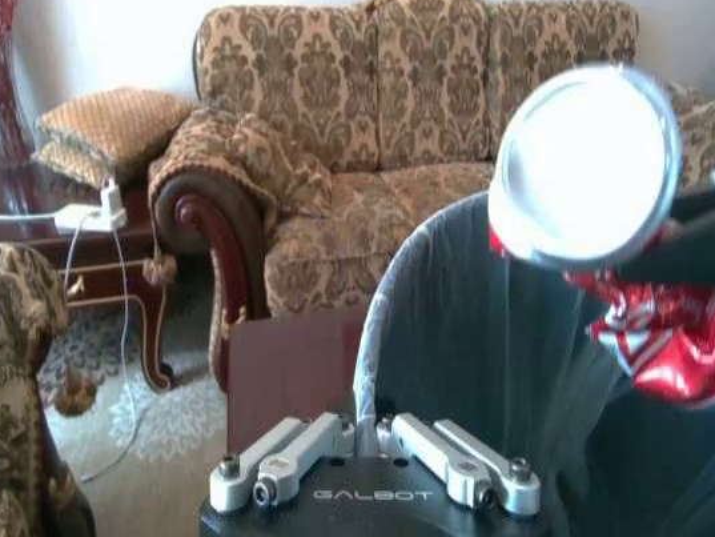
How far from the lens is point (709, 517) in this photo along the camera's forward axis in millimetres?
242

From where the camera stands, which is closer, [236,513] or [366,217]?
[236,513]

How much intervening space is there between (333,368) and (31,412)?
23.08 inches

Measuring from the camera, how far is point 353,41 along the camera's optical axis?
1873 mm

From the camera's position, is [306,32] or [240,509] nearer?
[240,509]

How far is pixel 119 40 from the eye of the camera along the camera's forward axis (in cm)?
190.0

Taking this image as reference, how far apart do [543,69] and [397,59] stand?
696mm

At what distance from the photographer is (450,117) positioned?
202.3 cm

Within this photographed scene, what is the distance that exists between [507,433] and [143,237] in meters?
1.350

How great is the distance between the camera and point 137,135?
5.206 feet

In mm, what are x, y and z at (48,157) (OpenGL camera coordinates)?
(-1217, 327, -1638)

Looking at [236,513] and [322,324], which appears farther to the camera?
[322,324]

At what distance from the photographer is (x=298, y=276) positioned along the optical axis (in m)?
1.400

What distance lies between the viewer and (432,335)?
243 millimetres

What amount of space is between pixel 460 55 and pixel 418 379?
1.972 meters

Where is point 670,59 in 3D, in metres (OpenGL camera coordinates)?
(1.810, 0.910, -2.581)

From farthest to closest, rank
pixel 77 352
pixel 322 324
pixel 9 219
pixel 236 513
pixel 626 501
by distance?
pixel 77 352
pixel 9 219
pixel 322 324
pixel 626 501
pixel 236 513

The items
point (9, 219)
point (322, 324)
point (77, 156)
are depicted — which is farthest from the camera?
point (77, 156)

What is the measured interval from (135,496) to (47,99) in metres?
1.469

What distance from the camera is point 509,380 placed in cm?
27.0

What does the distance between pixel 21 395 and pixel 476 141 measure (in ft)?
6.123

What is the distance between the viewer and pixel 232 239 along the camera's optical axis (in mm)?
1361

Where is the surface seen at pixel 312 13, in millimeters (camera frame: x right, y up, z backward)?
(-195, 813, -1827)
